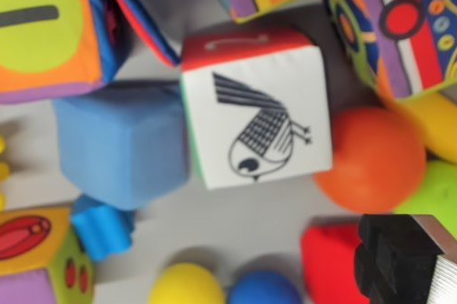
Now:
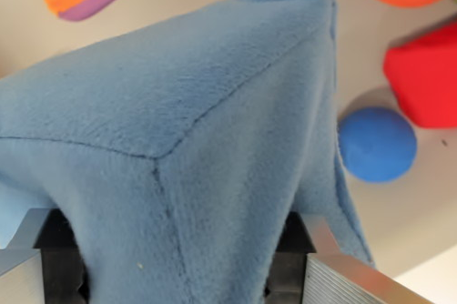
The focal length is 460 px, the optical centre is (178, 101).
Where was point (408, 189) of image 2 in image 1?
out of view
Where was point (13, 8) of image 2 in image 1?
out of view
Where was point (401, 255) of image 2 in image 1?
out of view
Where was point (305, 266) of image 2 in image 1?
out of view
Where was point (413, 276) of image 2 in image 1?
out of view
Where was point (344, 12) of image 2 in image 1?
hidden
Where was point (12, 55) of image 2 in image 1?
out of view
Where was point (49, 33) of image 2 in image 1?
out of view
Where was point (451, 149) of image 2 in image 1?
out of view
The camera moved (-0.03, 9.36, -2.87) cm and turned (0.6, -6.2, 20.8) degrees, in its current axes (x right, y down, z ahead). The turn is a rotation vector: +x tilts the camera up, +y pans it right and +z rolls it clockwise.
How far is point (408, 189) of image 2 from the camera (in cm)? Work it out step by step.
In image 1: out of view, so can't triangulate
Estimated depth: about 39.9 cm
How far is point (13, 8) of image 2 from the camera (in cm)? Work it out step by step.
In image 1: out of view, so can't triangulate
Estimated depth: about 38.1 cm
